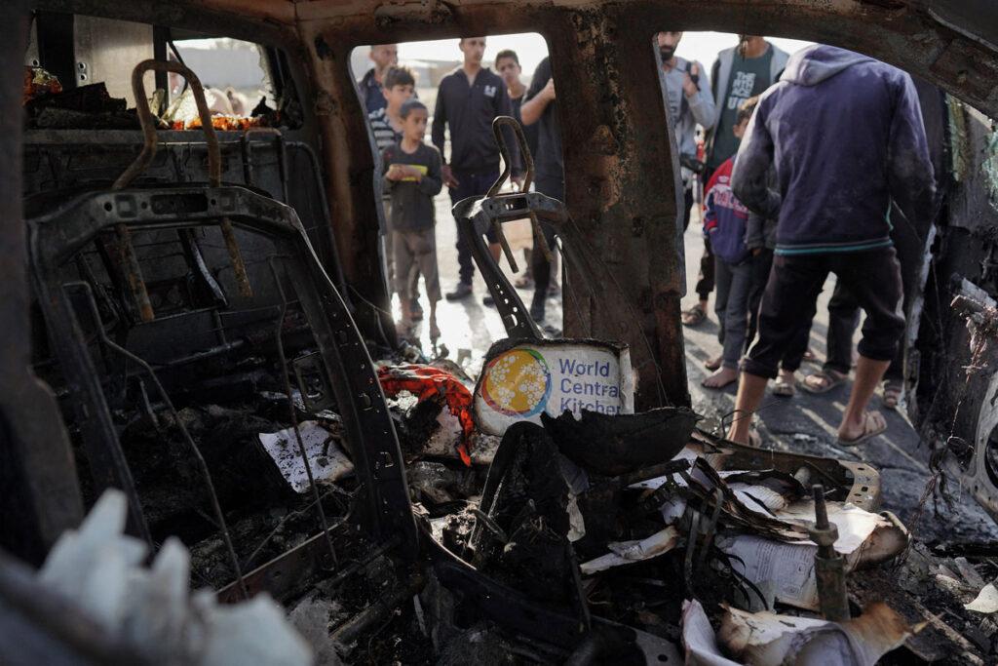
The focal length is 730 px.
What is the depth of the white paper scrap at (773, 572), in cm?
236.9
